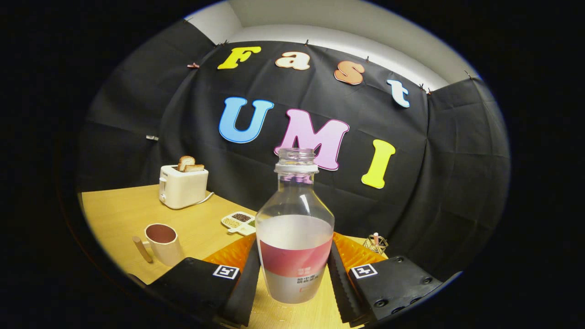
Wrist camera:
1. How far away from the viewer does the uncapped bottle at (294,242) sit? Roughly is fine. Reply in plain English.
In this image, the depth of the uncapped bottle at (294,242) is roughly 90 mm.
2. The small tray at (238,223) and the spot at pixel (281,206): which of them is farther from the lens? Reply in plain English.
Looking at the small tray at (238,223) and the spot at pixel (281,206), the one further back is the small tray at (238,223).
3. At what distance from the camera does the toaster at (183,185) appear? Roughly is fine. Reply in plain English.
The camera sees the toaster at (183,185) at a depth of 456 mm.
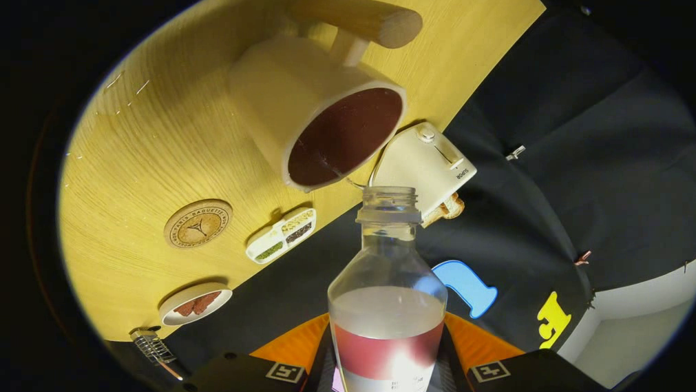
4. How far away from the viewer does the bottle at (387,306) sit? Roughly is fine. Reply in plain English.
In this image, the depth of the bottle at (387,306) is roughly 87 mm.
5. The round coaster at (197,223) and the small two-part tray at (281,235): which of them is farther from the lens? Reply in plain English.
Looking at the round coaster at (197,223) and the small two-part tray at (281,235), the one further back is the small two-part tray.
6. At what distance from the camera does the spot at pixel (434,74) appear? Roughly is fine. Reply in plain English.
The camera sees the spot at pixel (434,74) at a depth of 292 mm.
